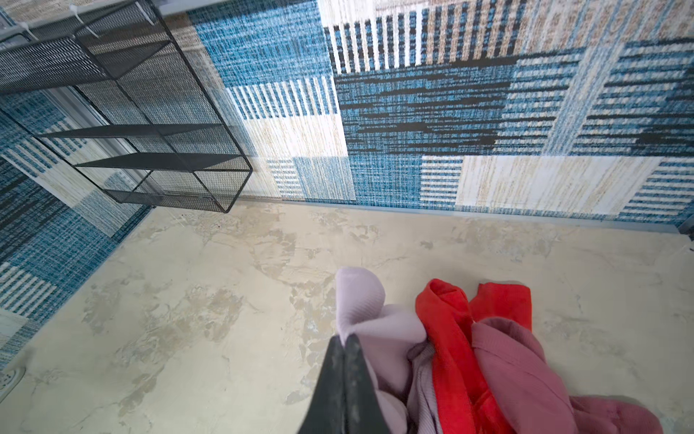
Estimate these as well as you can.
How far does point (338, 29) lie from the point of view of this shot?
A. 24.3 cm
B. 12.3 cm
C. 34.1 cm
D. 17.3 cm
C. 34.1 cm

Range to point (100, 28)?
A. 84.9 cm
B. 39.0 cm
B. 39.0 cm

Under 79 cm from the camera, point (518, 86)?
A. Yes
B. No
A. Yes

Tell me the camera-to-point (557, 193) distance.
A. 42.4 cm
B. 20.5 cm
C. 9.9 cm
A. 42.4 cm

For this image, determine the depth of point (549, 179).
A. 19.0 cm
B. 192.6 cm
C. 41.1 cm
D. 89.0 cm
C. 41.1 cm

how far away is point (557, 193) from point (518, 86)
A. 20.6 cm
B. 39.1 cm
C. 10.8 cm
A. 20.6 cm

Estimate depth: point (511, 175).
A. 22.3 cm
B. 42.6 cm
B. 42.6 cm

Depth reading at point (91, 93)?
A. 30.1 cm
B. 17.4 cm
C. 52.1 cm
C. 52.1 cm

